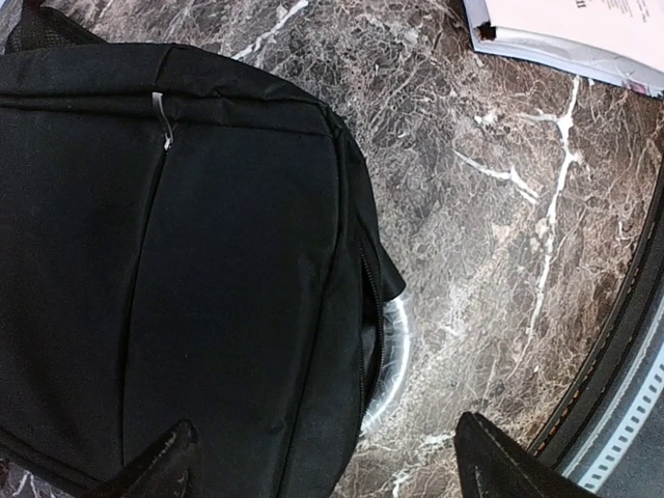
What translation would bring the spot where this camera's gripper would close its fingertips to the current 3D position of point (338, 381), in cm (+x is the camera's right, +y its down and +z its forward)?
(0.6, 1.2, 8.0)

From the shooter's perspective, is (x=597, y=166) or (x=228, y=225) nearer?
(x=228, y=225)

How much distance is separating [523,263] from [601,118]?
14.4 centimetres

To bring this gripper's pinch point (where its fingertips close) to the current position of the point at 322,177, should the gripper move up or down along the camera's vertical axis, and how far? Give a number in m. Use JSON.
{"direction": "up", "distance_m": 0.088}

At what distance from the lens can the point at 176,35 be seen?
8.79 inches

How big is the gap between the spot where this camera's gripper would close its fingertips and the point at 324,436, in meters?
0.092

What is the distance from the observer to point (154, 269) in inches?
7.12

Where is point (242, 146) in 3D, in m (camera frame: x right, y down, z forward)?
(-0.041, -0.053, 0.174)

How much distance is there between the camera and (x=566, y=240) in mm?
218

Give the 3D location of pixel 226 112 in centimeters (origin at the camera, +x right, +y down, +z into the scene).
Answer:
(-5.1, -7.3, 17.4)

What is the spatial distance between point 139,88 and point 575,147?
303 millimetres

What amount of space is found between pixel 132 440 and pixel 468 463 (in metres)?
0.195

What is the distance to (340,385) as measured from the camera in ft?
0.565

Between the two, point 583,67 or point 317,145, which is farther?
point 583,67

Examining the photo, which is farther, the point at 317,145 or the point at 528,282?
the point at 528,282

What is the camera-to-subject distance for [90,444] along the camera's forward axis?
0.590 ft

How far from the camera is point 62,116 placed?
0.586 feet

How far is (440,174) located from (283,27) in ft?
0.499

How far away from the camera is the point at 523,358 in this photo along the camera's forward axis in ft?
0.728

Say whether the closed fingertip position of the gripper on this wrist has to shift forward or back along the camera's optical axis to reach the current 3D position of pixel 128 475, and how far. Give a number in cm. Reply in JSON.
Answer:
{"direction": "back", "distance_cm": 3.4}

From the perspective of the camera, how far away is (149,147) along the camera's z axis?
18.3 centimetres

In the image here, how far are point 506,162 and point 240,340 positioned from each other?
204mm

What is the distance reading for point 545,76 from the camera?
8.41 inches

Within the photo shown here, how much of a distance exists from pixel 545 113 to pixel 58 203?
13.47 inches

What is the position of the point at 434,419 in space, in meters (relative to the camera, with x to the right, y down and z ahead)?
(0.079, 0.120, 0.226)
